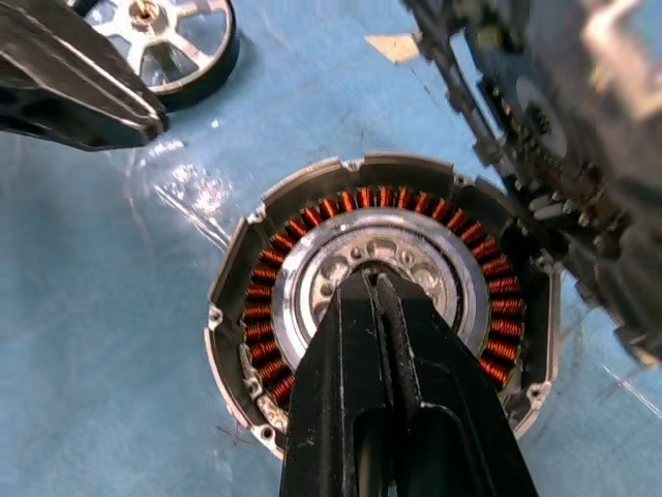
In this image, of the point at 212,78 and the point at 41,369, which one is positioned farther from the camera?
the point at 212,78

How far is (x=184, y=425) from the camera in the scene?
0.416 feet

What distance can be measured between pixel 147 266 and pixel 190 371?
4.7 centimetres

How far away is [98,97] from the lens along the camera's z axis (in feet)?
0.253

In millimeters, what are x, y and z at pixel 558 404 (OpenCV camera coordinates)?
(69, 45, 121)

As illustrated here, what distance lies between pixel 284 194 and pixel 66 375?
9.8 centimetres

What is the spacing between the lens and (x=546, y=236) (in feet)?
0.324

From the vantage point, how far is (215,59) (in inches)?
7.59

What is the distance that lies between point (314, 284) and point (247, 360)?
0.028 metres

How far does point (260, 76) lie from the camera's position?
0.205m

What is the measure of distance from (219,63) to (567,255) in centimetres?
17.4

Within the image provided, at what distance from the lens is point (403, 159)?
0.417ft

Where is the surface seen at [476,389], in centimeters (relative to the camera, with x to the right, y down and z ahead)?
(2.2, 2.0, 6.1)

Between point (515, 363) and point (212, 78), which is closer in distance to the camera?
point (515, 363)

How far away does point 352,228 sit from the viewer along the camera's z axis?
0.405 ft

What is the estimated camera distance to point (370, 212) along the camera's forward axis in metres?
0.126

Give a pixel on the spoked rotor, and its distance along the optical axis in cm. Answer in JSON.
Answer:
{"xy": [171, 36], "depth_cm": 19.2}

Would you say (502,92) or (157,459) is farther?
(157,459)
